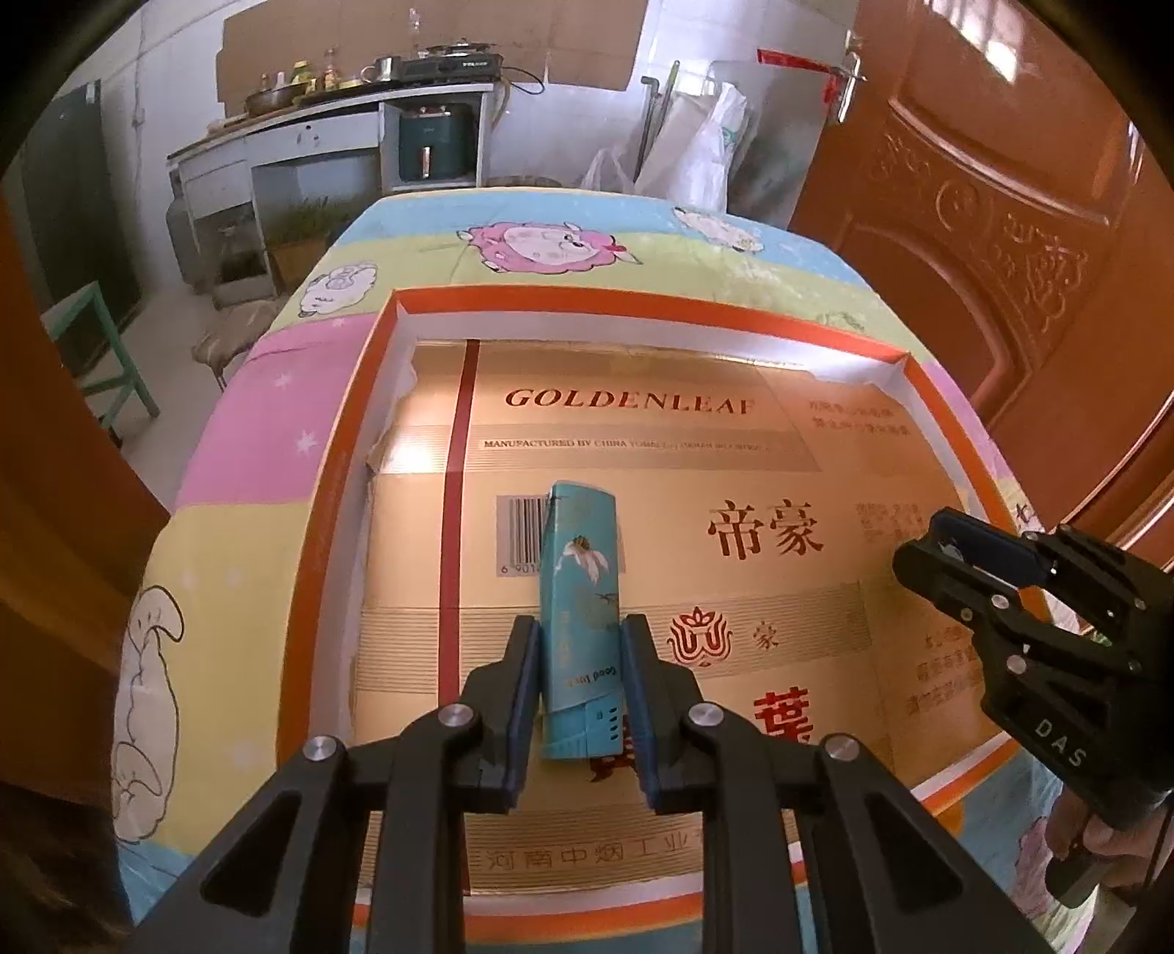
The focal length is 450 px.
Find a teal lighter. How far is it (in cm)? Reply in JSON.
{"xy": [579, 587], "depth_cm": 12.3}
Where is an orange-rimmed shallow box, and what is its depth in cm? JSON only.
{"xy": [344, 470], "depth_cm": 13.1}
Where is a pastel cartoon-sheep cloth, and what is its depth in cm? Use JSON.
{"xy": [529, 243], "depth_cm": 28.9}
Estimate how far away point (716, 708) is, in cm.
7.9
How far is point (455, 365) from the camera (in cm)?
19.0
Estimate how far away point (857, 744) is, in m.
0.063
